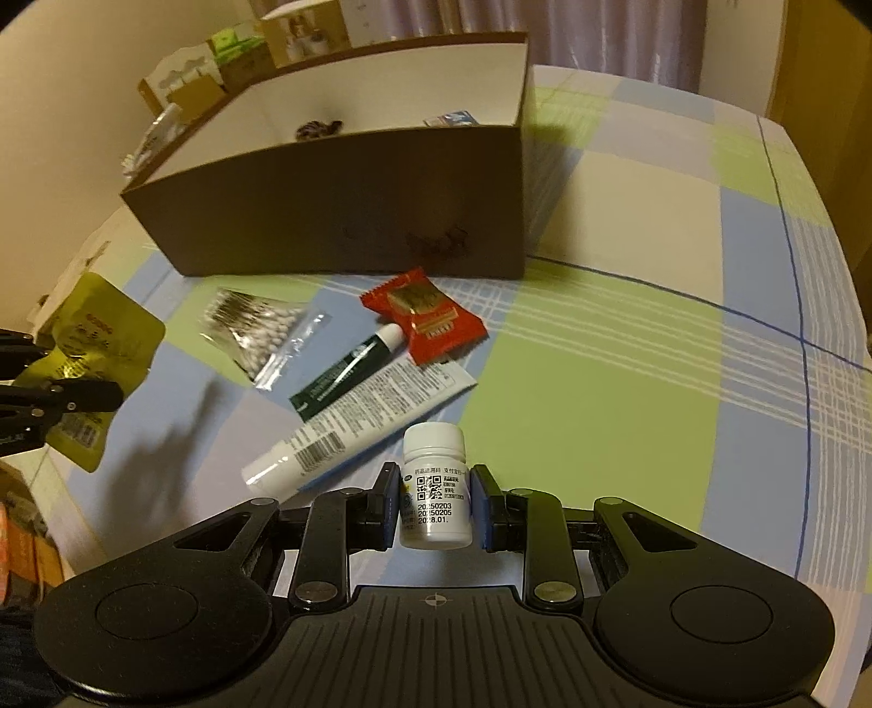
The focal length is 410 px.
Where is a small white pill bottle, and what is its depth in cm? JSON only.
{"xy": [435, 485], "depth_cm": 12.6}
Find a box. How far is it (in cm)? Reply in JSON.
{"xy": [338, 218], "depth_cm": 25.6}
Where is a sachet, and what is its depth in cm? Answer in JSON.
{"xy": [92, 347], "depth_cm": 17.5}
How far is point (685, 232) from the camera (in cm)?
27.2
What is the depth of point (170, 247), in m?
0.313
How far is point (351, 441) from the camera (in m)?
0.209
